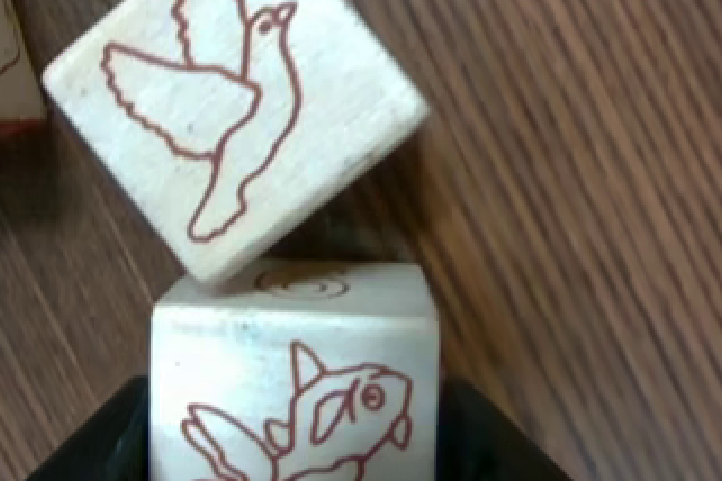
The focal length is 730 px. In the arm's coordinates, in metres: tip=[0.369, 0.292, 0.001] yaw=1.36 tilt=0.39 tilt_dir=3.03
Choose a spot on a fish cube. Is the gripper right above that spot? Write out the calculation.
Fish cube: at (295, 356)
Spot straight below the gripper: (299, 411)
Offset right in the image ≈ 0.000 m
Offset up in the image ≈ 0.014 m
Image right, in the arm's axes = (cos(yaw), sin(yaw)) = (cos(1.36), sin(1.36)) = (0.209, 0.978)
Image up, in the arm's axes = (-sin(yaw), cos(yaw)) = (-0.978, 0.209)
Move = offset right × image right + offset up × image up = 0.000 × (0.209, 0.978) + 0.014 × (-0.978, 0.209) = (-0.014, 0.003) m
New position = tip + move = (0.369, 0.292) + (-0.014, 0.003) = (0.355, 0.295) m
Distance to move = √((-0.014)² + 0.003²) = 0.014 m
Lined up (within 0.02 m)? 0.014 < 0.02, so yes
